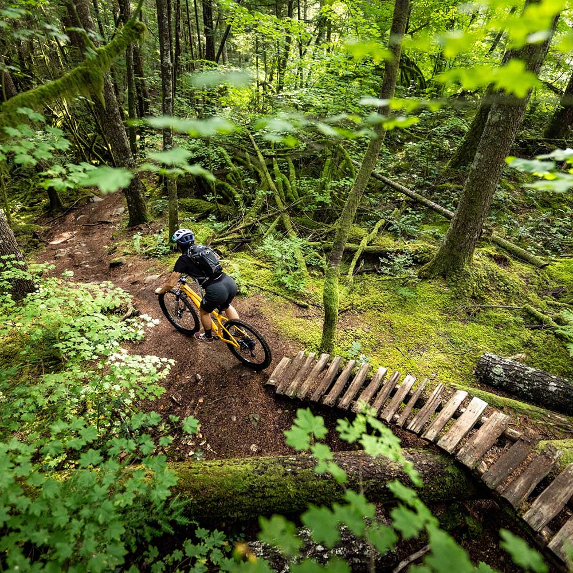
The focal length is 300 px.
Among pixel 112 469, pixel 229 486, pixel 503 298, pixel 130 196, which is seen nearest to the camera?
pixel 112 469

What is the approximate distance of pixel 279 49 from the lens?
10406 millimetres

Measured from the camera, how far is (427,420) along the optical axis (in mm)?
3727

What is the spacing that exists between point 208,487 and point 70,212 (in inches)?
495

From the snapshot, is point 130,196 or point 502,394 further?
point 130,196

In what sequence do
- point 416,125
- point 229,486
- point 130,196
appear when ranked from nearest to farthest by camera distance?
point 229,486, point 130,196, point 416,125

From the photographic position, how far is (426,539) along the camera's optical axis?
3.16 metres

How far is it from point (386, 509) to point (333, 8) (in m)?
14.9

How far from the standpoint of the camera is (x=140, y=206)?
9.62 metres

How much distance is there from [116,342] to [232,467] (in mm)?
2061

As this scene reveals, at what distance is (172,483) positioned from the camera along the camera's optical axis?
229 cm

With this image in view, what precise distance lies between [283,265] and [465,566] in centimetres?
632

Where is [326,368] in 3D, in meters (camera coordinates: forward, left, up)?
(4.65, -0.63, -1.28)

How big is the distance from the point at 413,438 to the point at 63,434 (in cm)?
413

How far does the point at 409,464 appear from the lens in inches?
72.1

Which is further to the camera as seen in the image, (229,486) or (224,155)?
(224,155)

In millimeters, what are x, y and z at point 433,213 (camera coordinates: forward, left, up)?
(8664, -4295, 2135)

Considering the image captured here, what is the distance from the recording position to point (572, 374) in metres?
4.68

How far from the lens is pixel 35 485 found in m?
1.99

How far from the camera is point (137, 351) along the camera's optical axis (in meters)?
5.26

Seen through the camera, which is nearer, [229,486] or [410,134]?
[229,486]

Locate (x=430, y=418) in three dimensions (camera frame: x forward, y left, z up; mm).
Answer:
(3768, -1824, -1671)

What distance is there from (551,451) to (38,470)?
5.13m
